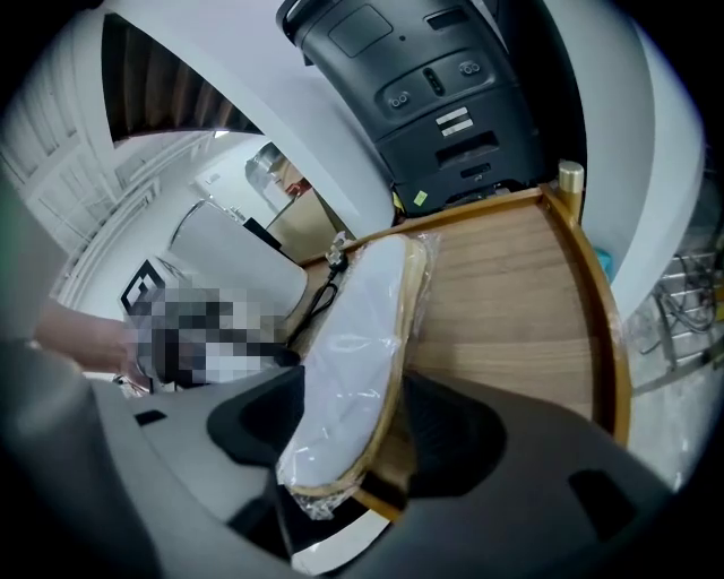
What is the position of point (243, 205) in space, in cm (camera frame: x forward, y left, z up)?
(264.2, 203.1, 155.3)

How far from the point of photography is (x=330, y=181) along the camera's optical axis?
0.54m

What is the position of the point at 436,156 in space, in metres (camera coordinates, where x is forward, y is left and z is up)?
(0.443, -0.266, 0.433)

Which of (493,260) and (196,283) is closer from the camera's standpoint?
(493,260)

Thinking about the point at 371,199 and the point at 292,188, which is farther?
the point at 292,188

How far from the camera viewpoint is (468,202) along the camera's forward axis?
50.8cm

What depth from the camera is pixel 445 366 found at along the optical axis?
0.378 feet

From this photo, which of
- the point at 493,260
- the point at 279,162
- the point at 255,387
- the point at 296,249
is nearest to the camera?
the point at 255,387

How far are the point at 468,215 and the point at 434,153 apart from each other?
1.507 feet

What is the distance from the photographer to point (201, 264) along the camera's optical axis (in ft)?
0.74

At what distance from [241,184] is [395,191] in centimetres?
336.2

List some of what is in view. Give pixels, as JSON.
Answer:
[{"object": "slippers", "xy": [363, 338]}]

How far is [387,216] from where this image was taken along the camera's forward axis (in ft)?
2.61

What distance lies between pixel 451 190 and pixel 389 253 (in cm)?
57.5

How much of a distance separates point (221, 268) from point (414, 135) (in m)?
0.63

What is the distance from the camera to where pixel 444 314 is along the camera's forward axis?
139mm

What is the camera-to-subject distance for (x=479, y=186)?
45.5 cm

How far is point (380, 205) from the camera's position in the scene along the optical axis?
2.481 feet
